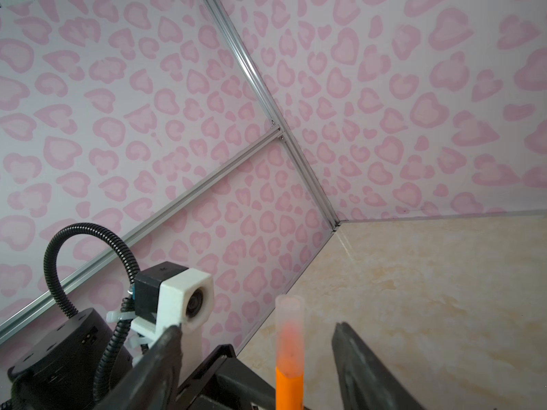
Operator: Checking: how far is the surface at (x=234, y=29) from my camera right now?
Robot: 74.5 cm.
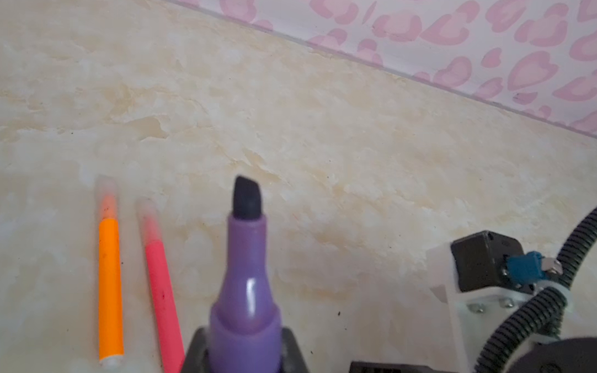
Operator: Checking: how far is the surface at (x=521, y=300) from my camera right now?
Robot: 22.5 cm.
